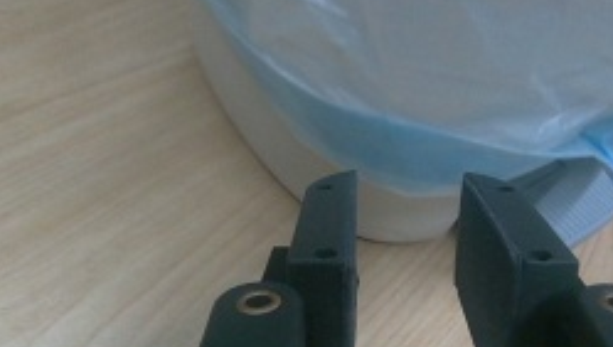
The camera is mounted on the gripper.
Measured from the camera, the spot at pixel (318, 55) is 113 millimeters away.
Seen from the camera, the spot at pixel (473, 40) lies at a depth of 103 millimeters.
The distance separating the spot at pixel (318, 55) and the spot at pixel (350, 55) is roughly 7 millimeters.
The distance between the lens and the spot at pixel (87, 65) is 253 millimeters.
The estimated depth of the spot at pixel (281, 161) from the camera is 208 millimeters.
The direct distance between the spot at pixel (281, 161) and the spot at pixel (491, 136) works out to 102 millimeters.
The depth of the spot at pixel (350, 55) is 110 millimeters.
